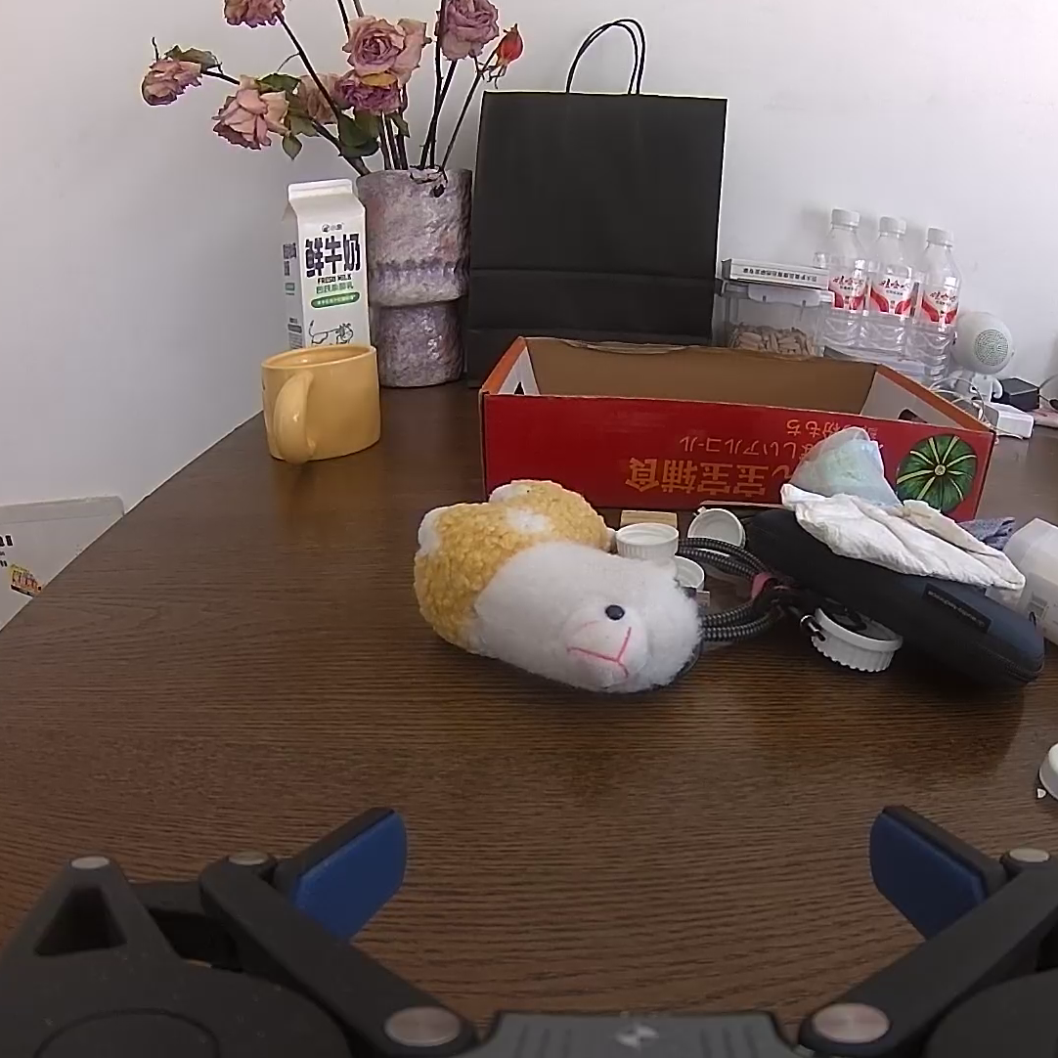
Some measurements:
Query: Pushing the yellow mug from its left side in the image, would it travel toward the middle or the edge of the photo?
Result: the middle
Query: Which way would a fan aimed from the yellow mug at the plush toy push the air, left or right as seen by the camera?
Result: right
